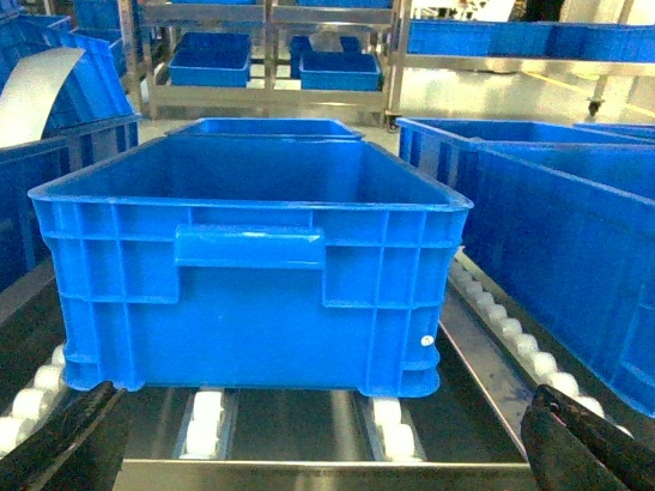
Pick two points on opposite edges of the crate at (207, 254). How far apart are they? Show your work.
Real size ≈ 28.6 cm
Edge pixels: (50, 251), (450, 261)
Apparent size = √((450 − 50)² + (261 − 251)²) = 400 px
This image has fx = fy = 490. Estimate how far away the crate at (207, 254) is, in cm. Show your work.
Depth = focal length × real size ÷ apparent size = 490 × 28.6 ÷ 400 = 35.0 cm
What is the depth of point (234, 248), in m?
0.32
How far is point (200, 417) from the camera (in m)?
0.38
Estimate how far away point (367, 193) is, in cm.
67.1
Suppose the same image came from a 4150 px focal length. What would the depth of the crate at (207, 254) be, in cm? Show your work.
Depth = focal length × real size ÷ apparent size = 4150 × 28.6 ÷ 400 = 296.7 cm
